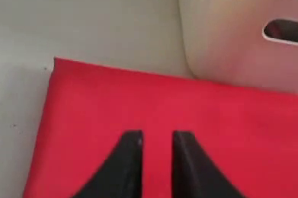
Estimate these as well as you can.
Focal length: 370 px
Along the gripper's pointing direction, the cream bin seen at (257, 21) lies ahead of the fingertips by 218 millimetres.
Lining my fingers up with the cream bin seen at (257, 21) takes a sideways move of 86 millimetres right.
